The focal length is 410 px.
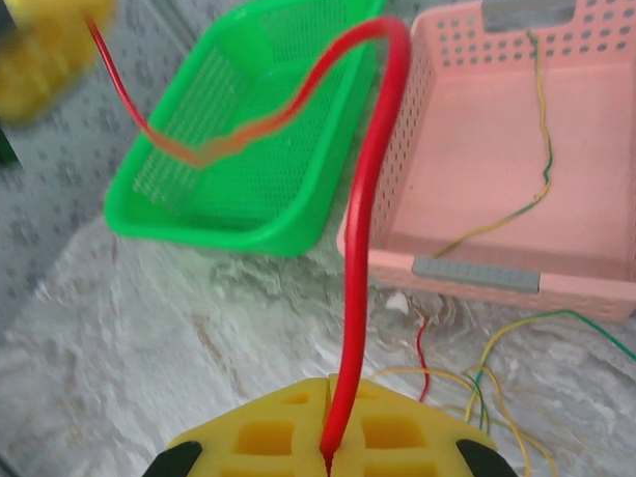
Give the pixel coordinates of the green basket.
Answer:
(239, 227)

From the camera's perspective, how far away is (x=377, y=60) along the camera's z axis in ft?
1.767

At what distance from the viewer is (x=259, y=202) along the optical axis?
0.486 m

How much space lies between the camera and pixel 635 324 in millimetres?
281

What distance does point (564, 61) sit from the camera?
0.405 metres

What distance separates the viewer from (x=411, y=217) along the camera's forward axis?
0.396m

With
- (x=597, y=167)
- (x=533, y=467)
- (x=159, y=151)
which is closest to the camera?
(x=533, y=467)

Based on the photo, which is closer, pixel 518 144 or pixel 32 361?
pixel 518 144

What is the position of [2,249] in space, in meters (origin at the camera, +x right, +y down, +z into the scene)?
(-0.472, 0.016, 0.606)

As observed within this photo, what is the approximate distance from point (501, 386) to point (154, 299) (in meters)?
0.385

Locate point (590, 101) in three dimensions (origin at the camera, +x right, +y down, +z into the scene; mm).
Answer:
(260, -131, 381)

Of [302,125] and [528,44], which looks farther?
[302,125]

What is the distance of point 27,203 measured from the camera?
0.624m

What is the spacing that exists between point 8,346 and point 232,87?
1.555 ft

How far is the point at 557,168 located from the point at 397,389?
24.2cm

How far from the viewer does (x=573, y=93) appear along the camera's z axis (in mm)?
392

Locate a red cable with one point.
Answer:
[355,263]

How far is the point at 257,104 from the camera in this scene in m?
0.591

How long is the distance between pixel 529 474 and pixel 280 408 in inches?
10.64
